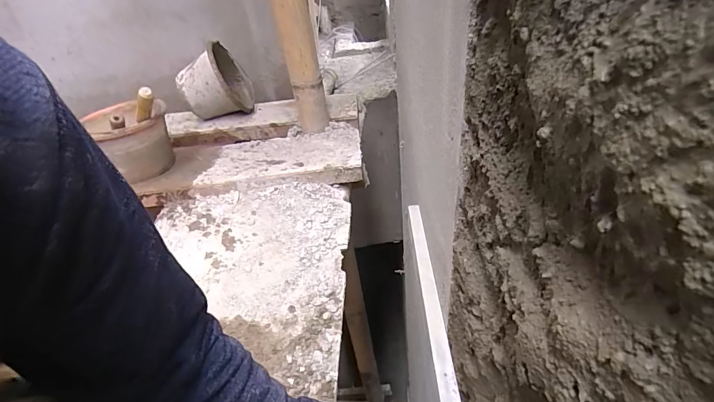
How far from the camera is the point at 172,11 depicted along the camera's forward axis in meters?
1.406

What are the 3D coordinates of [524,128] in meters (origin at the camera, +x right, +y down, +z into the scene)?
(0.108, -0.047, 0.246)

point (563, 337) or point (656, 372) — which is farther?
point (563, 337)

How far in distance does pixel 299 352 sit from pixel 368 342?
3.814 feet

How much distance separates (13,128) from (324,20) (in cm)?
274.4

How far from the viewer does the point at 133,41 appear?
1480 mm

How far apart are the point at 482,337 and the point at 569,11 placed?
0.955 feet

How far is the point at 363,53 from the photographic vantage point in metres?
2.302

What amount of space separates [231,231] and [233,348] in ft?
1.701

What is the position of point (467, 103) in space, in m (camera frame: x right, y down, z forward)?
(0.099, -0.087, 0.341)

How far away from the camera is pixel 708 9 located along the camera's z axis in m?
0.101

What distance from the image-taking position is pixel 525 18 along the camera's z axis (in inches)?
8.20

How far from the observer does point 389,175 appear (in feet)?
6.080

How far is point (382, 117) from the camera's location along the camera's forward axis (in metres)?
1.681

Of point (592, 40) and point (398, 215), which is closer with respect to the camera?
point (592, 40)

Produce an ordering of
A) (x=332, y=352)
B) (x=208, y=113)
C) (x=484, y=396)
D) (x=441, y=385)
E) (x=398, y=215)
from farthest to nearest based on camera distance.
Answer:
(x=398, y=215) > (x=208, y=113) > (x=332, y=352) > (x=441, y=385) > (x=484, y=396)

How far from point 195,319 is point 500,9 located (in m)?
0.338

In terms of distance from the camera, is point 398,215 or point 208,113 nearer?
point 208,113

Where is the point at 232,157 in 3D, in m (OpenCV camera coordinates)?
(-0.339, -0.117, 1.040)

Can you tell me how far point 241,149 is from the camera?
1.079 m

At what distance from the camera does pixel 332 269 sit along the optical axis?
71.7 centimetres

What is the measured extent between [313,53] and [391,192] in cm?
98.5

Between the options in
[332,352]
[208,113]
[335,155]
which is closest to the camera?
[332,352]
